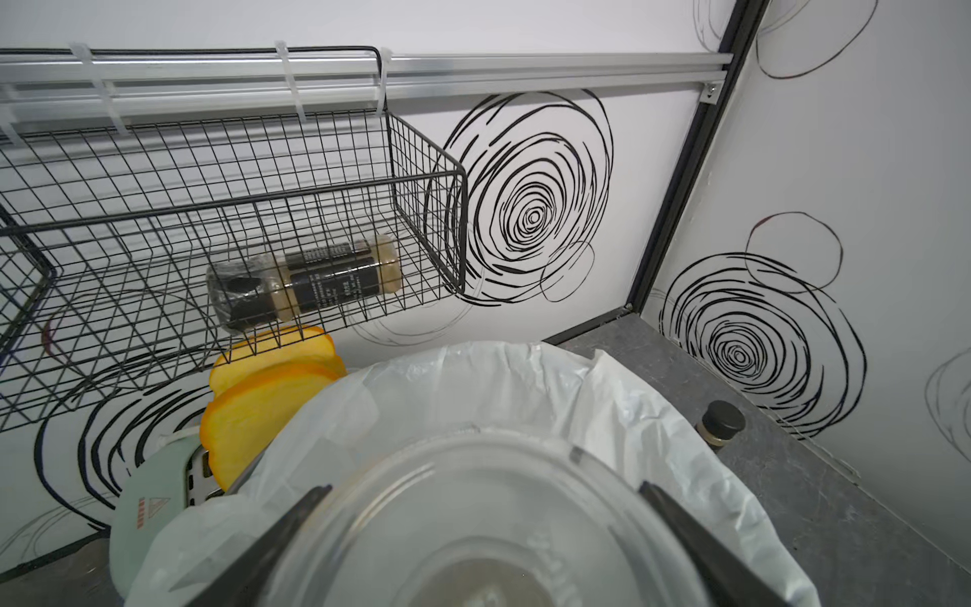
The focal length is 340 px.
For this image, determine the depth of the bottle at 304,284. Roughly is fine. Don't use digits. Two hundred six millimetres
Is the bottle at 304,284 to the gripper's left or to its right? Left
